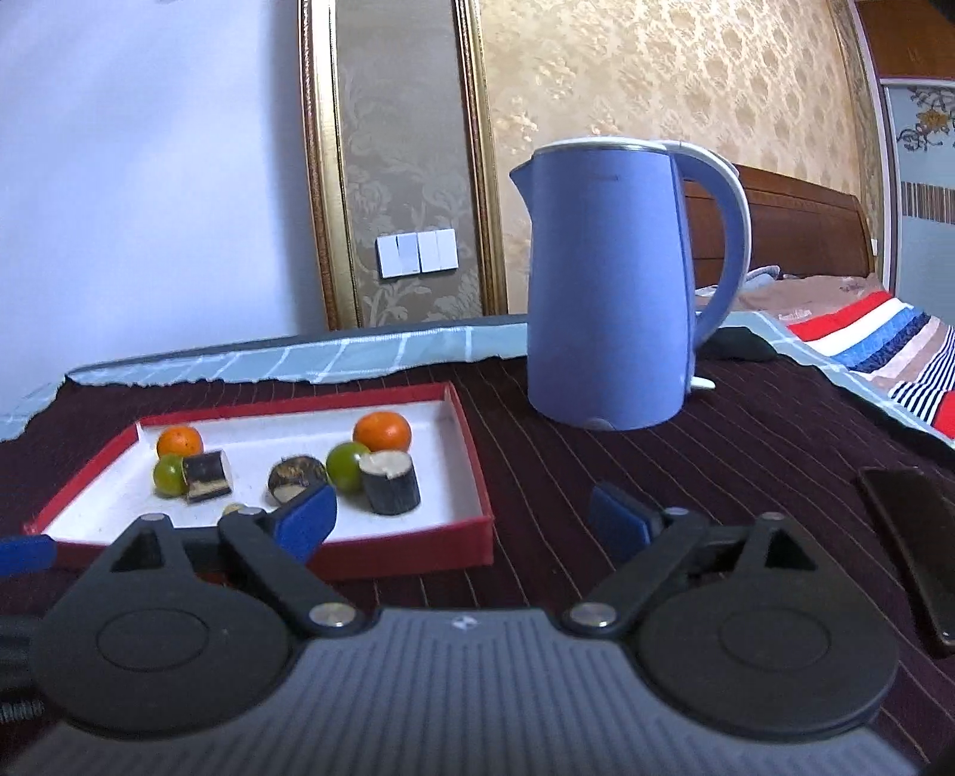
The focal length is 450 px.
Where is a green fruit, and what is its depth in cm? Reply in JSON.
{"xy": [343, 473], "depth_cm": 27.7}
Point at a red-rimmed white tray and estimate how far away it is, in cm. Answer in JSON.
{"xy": [449, 532], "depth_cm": 20.6}
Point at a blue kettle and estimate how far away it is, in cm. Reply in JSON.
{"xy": [615, 329], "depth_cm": 32.5}
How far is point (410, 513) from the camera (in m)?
0.267
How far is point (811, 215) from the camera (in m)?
1.320
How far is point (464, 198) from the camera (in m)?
0.944
